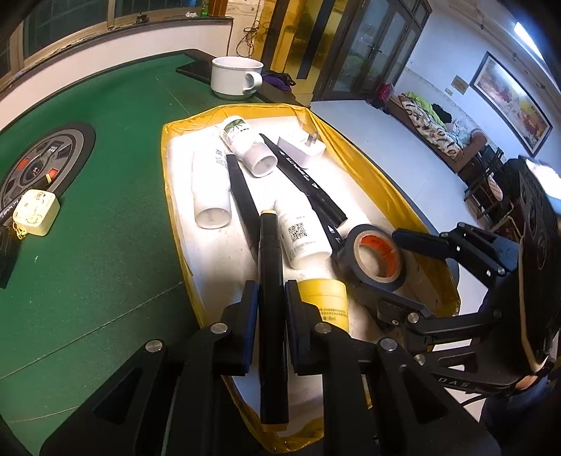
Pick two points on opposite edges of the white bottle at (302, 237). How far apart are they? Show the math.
Physical span ~ 6.2 cm
Edge pixels: (285, 192), (313, 263)
Span in the image = sqrt((313 - 285)**2 + (263 - 192)**2) = 76 px
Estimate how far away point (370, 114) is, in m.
2.574
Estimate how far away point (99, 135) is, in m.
0.215
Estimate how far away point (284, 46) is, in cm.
104.4
